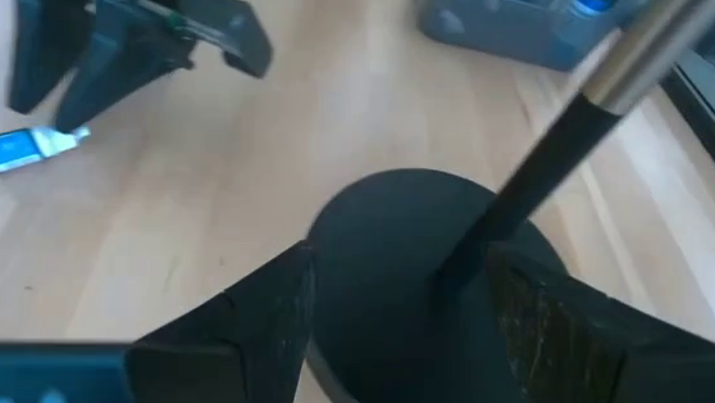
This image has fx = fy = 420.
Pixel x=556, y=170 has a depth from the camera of 135 mm.
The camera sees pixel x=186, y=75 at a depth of 309 mm.
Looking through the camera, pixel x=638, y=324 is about 64 mm away.
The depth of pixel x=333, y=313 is 192 mm.
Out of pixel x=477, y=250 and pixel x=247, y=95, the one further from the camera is pixel x=247, y=95.
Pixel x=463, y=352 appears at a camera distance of 192 mm.
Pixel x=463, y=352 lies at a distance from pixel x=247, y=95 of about 229 mm.
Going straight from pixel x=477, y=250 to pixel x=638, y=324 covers 115 mm.
